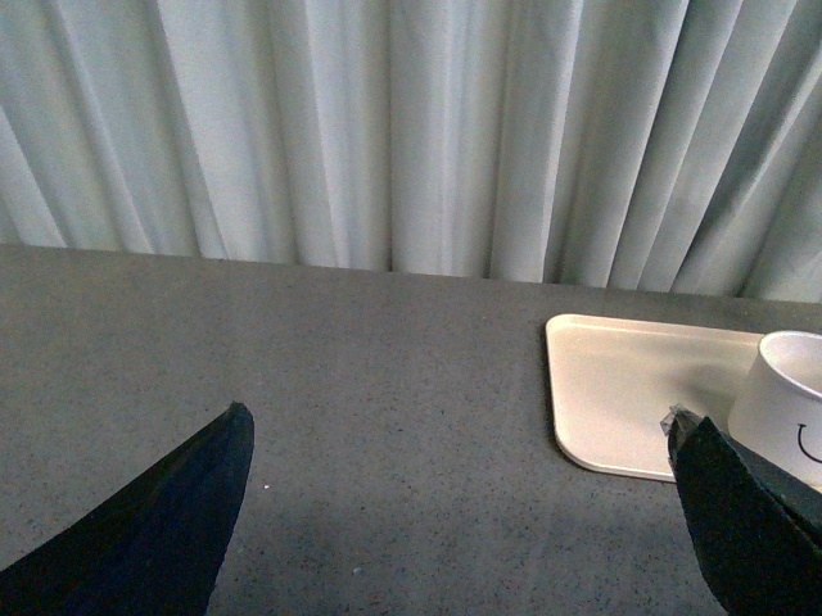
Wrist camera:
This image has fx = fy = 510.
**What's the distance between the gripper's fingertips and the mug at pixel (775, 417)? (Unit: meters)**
0.350 metres.

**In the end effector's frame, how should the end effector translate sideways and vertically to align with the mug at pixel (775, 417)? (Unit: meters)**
Right 0.243 metres, down 0.167 metres.

